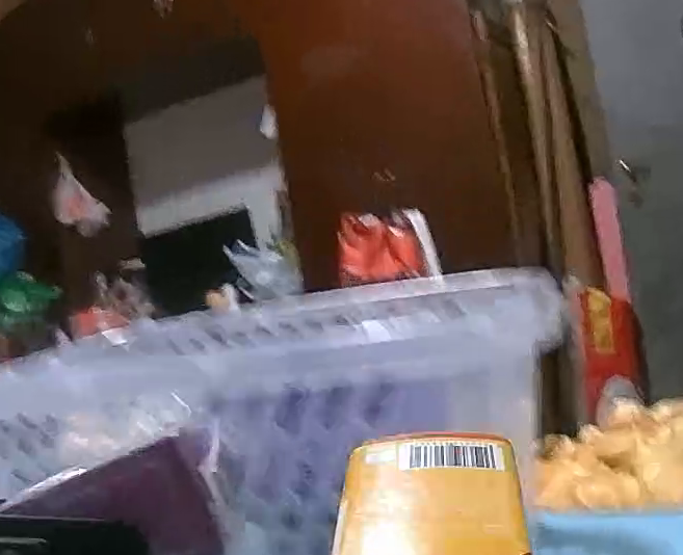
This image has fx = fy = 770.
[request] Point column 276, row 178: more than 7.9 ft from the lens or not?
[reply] Yes.
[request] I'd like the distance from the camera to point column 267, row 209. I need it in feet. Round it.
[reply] 11 ft.
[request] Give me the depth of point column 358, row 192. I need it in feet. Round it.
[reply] 9 ft.
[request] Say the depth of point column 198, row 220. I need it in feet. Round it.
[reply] 11 ft.
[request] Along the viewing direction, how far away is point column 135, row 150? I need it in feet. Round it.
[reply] 12 ft.
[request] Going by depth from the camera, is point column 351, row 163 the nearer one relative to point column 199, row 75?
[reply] Yes.
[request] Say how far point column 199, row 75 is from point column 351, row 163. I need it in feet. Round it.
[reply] 3 ft.
